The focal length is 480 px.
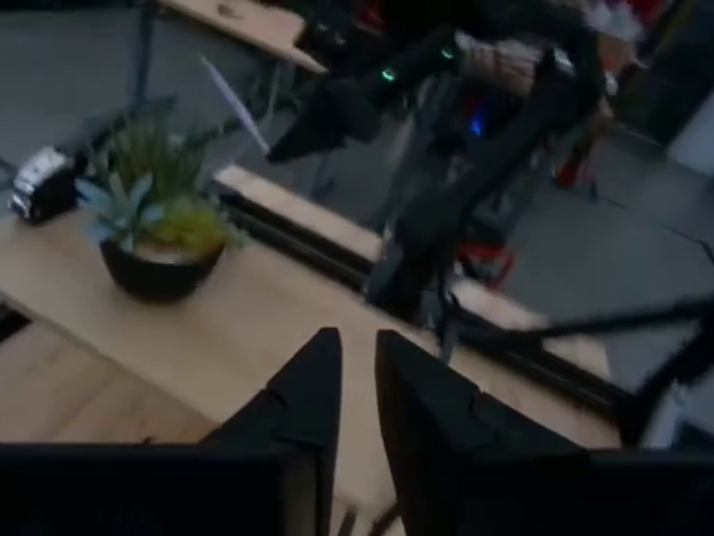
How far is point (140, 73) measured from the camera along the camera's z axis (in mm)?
2660

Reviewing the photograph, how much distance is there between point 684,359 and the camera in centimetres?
64.4

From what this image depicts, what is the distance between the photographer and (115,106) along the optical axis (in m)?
2.466

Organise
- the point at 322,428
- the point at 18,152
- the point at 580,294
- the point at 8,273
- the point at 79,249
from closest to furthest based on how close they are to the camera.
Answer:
1. the point at 322,428
2. the point at 8,273
3. the point at 79,249
4. the point at 18,152
5. the point at 580,294

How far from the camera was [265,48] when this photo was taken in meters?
1.848

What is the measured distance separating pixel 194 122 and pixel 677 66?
3909mm

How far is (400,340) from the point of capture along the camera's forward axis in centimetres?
9.8

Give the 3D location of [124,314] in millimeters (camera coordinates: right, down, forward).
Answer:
(-182, 37, 362)

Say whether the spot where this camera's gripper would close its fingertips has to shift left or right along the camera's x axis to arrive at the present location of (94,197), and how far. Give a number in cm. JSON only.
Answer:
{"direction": "left", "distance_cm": 18.1}

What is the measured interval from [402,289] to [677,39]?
4732mm

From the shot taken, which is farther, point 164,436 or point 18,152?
point 18,152

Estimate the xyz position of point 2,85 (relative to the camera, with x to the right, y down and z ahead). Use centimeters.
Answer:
(-176.1, -90.7, 224.7)

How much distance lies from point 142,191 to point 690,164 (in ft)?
16.643

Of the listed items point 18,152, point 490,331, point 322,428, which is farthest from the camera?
point 18,152

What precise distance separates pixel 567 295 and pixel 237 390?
7.582 feet

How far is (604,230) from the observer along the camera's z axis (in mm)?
3164

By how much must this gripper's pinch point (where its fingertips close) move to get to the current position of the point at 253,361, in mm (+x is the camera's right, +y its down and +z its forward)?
(-83, 53, 263)

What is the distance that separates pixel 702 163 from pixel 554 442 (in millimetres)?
5177

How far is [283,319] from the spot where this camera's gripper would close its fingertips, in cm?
32.0

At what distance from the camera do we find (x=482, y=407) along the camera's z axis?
0.070 meters

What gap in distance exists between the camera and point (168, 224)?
0.346m

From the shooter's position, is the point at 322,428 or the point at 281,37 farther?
the point at 281,37

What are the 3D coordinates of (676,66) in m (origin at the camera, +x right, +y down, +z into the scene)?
(2.595, -1.646, 4.118)

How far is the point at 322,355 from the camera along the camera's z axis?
0.291 feet

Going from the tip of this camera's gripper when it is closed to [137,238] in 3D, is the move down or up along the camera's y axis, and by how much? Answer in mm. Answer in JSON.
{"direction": "up", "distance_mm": 41}

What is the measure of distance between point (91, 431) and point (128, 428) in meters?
0.033

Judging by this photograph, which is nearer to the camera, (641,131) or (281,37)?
(281,37)
